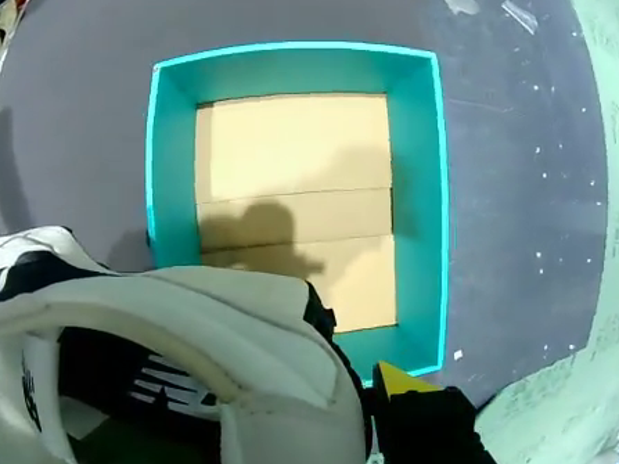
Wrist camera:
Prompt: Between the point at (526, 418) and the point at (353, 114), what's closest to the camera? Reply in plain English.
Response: The closer one is the point at (353, 114).

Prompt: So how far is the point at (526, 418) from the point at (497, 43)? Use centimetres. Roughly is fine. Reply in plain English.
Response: That's roughly 244 centimeters.

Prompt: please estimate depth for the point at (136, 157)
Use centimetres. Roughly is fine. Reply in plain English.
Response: Maybe 38 centimeters.

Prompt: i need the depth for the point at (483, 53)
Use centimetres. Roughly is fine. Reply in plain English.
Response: It's 40 centimeters away.

